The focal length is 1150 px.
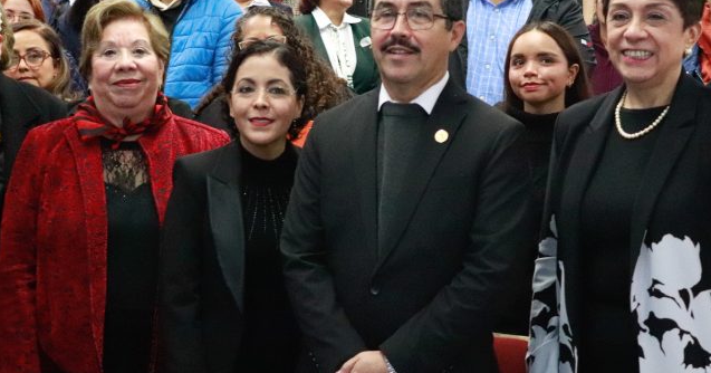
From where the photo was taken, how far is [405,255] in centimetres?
291

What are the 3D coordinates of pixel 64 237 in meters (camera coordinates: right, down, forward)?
(-0.88, 0.15, 3.47)

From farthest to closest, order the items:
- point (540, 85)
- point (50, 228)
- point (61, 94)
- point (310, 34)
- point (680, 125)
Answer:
point (310, 34), point (61, 94), point (540, 85), point (50, 228), point (680, 125)

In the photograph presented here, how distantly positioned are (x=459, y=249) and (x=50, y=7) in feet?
15.3

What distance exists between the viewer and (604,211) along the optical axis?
2868mm

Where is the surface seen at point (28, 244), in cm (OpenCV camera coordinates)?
(-101, 18, 354)

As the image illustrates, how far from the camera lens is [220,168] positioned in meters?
3.38

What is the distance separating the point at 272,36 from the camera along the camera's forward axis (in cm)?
426

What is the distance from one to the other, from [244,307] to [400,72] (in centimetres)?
84

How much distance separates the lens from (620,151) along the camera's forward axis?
9.58 ft

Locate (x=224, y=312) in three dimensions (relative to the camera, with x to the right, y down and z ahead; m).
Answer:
(-0.38, 0.36, 3.30)

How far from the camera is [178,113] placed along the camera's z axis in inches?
168

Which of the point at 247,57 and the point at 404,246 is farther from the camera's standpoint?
the point at 247,57

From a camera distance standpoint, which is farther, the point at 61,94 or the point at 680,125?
the point at 61,94

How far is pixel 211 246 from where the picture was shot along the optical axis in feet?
10.9

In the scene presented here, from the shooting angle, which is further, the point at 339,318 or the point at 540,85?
the point at 540,85

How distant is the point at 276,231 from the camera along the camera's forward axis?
10.9ft

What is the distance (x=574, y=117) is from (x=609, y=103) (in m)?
0.11

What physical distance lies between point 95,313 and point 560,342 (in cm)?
138

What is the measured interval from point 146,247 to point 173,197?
0.21 m

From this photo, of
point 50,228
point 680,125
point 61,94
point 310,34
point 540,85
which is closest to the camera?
point 680,125

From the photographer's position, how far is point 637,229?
9.11ft

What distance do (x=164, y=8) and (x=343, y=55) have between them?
0.96m
